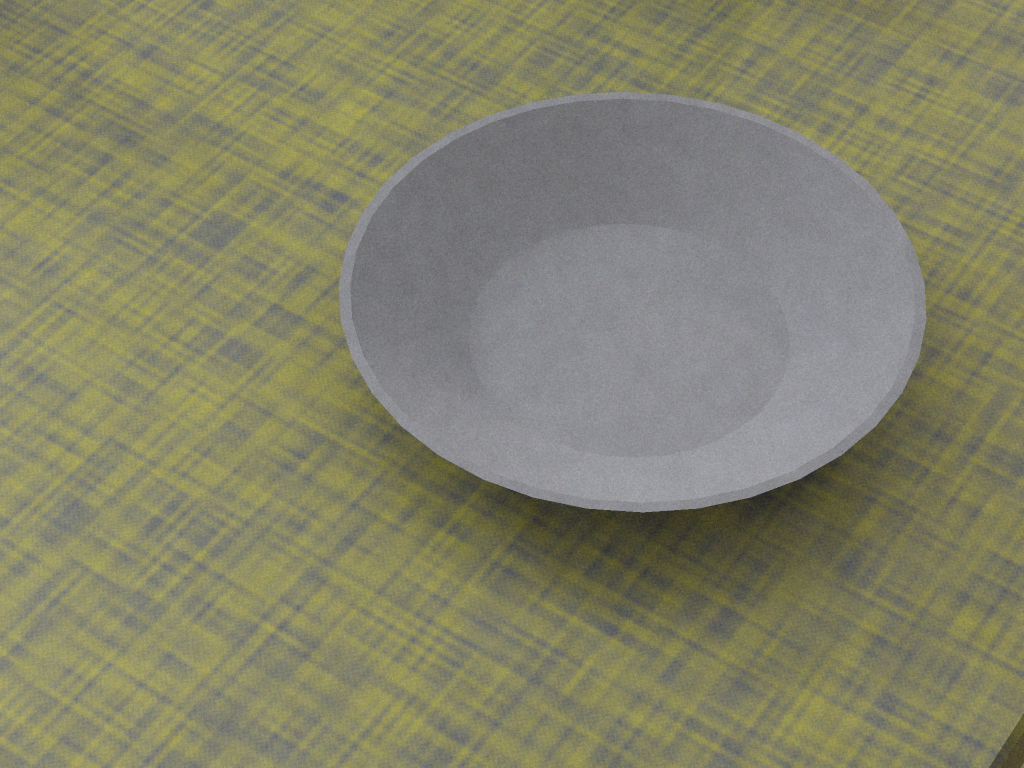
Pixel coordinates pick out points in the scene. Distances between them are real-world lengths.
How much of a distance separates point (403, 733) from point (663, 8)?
0.279 metres

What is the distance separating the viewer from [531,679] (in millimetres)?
537

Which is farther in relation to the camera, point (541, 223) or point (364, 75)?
point (364, 75)

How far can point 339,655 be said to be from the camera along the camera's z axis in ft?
1.776

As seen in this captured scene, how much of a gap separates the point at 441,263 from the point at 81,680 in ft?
0.509

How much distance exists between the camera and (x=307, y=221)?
0.642m

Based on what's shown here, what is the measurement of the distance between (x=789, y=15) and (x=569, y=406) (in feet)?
0.597

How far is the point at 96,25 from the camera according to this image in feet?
2.302

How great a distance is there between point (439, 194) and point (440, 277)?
0.026 m

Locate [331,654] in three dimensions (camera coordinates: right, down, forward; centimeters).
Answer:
(-4.4, 6.5, 54.2)

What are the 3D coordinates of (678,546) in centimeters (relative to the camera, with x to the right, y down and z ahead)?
(4.2, 4.1, 56.3)

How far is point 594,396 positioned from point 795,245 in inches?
3.00

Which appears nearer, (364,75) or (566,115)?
(566,115)

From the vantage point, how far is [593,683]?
0.536m

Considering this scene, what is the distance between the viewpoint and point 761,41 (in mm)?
696

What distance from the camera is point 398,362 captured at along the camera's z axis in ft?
1.911

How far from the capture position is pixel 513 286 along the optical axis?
0.619 meters

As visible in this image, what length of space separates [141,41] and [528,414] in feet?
0.649

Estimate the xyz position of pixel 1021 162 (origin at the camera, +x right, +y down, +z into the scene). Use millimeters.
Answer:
(149, -65, 658)

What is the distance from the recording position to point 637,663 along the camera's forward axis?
540 mm
